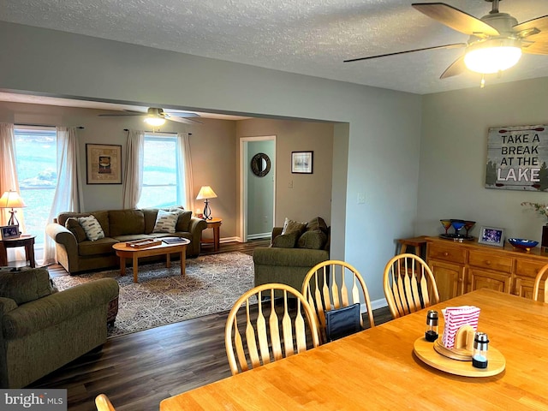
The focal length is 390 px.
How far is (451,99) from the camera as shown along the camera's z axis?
4.41 metres

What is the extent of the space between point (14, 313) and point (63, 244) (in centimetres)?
322

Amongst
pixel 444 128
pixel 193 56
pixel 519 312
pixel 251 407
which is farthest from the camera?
pixel 444 128

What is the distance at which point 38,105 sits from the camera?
6.16 metres

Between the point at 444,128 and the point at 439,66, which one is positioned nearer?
the point at 439,66

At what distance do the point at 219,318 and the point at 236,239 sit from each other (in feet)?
14.1

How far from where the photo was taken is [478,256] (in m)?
3.89

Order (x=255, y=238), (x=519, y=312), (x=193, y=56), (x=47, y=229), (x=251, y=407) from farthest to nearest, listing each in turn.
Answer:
(x=255, y=238) > (x=47, y=229) > (x=193, y=56) > (x=519, y=312) > (x=251, y=407)

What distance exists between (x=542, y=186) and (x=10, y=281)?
4.58 m

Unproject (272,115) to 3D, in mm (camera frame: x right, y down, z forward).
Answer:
(-11, -802, 3490)

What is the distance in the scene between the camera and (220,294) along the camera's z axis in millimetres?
4918

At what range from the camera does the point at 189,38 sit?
2639 millimetres

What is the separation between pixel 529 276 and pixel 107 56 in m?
3.92

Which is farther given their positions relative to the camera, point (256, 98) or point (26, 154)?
point (26, 154)

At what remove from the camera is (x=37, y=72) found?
2.46m

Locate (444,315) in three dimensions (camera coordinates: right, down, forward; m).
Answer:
(0.76, 0.49, 1.75)

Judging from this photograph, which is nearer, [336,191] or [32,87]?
[32,87]

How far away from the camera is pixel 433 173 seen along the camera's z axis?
4660mm

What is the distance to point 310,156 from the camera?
6266 mm

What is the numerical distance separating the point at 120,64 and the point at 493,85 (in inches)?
142

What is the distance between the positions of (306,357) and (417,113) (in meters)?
3.79

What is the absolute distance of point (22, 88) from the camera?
7.96ft

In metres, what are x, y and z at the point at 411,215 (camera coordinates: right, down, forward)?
(1.69, 0.12, 4.82)
